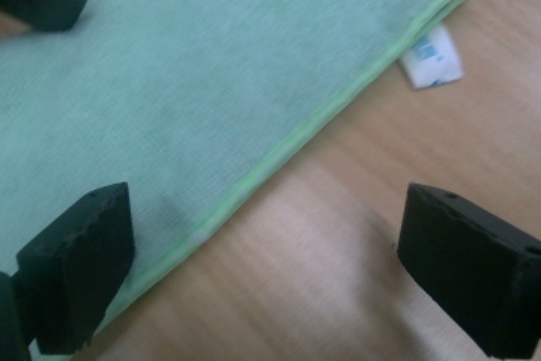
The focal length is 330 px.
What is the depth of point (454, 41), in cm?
13.8
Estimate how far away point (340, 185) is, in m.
0.114
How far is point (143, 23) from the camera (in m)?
0.138
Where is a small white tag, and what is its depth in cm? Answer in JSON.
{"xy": [430, 62], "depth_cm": 13.0}
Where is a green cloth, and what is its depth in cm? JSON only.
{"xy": [170, 100], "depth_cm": 12.5}
